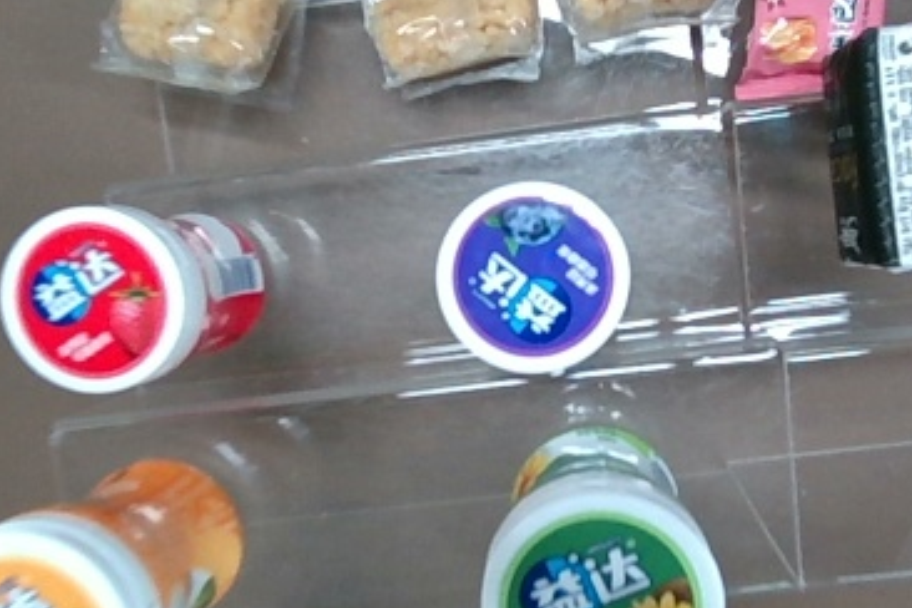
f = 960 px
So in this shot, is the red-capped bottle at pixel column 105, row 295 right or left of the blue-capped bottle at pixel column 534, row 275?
left
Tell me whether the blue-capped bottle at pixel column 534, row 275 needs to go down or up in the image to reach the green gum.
down
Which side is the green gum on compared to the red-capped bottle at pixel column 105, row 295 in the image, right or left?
right
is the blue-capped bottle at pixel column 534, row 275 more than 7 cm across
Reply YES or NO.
NO
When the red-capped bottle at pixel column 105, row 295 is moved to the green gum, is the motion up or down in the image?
down
